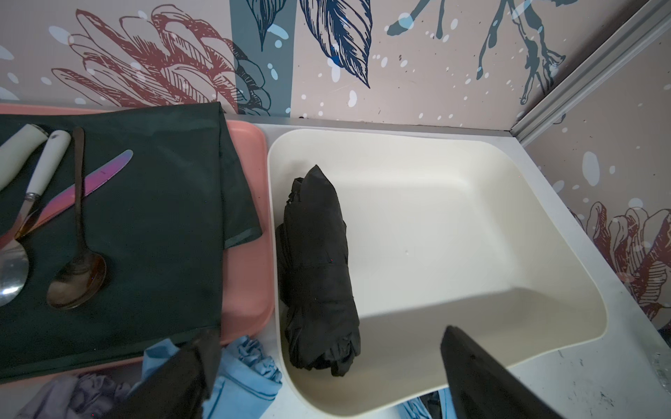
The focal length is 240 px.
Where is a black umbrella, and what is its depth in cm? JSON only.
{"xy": [317, 267], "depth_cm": 21.2}
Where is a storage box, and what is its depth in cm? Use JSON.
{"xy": [435, 236], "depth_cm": 34.3}
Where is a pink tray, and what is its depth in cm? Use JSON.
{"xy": [250, 182], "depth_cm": 30.9}
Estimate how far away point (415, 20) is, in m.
0.364
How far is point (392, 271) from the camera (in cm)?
29.7
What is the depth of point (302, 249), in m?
0.216
